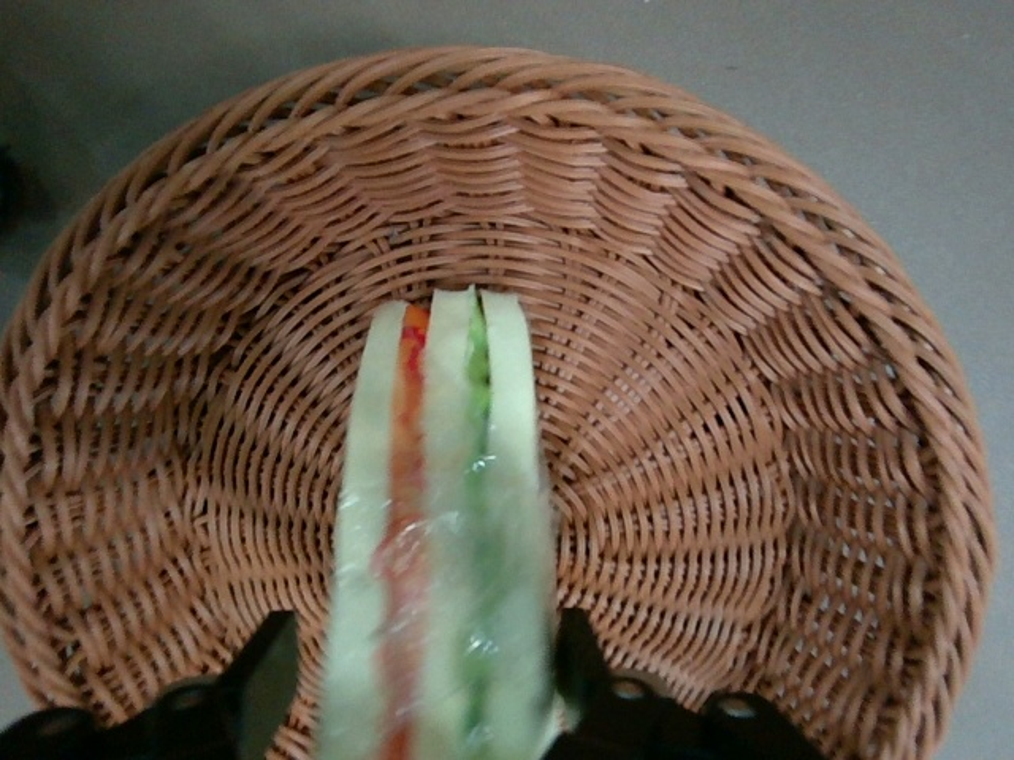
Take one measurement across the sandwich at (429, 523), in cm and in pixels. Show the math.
True span ≈ 5.7 cm
Opposite edges: (336, 523), (552, 523)
Span in the image = 552 − 336 = 216 px
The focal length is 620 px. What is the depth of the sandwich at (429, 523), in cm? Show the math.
Distance = focal length × true span ÷ span in the image = 620 × 5.7 ÷ 216 = 16.4 cm
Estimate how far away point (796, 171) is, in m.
0.15
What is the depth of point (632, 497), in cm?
21.4
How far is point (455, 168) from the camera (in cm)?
17.5
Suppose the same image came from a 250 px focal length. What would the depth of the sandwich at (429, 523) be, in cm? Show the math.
Distance = focal length × true span ÷ span in the image = 250 × 5.7 ÷ 216 = 6.6 cm
